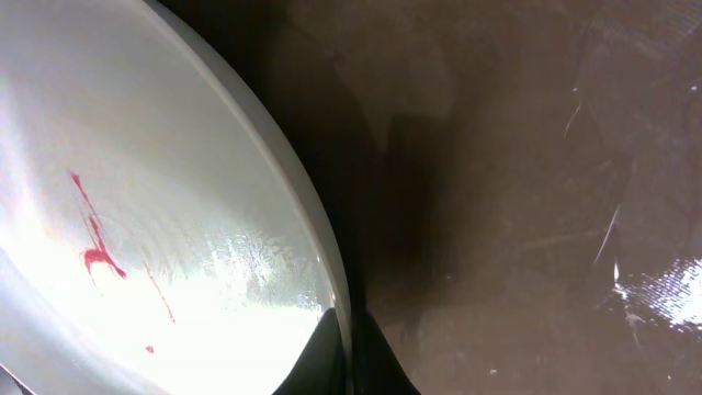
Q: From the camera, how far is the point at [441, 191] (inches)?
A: Around 3.2 inches.
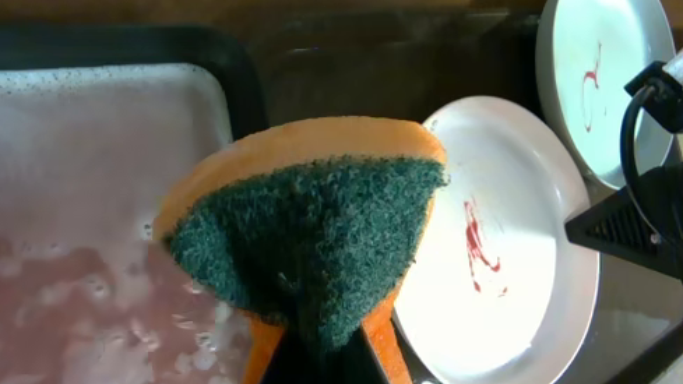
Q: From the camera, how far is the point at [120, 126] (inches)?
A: Around 7.7 inches.
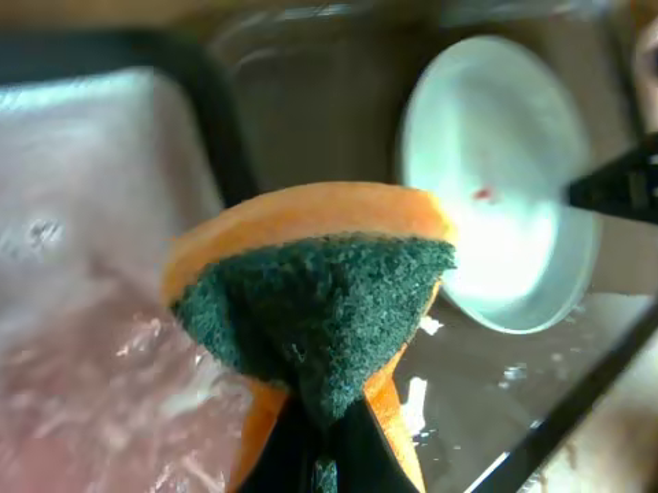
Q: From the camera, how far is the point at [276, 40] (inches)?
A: Around 8.8 inches.
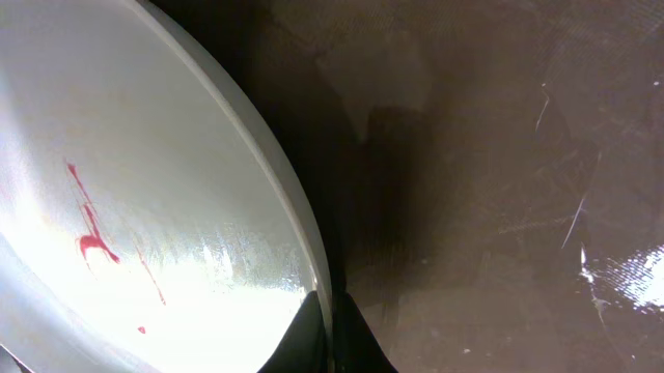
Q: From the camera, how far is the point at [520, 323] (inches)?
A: Around 3.4 inches.
